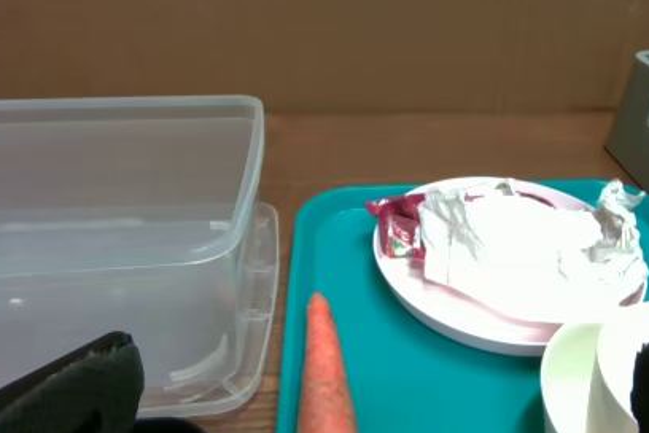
Centering the tool tip on the carrot at (328, 392) calls for a sideways translation of 2.9 centimeters to the left.
The carrot at (328, 392) lies ahead of the gripper tips, along the gripper axis, by 10.8 centimeters.
The up/down move of the end effector in its own frame that lines it up with the carrot at (328, 392) is 13.1 centimeters down.
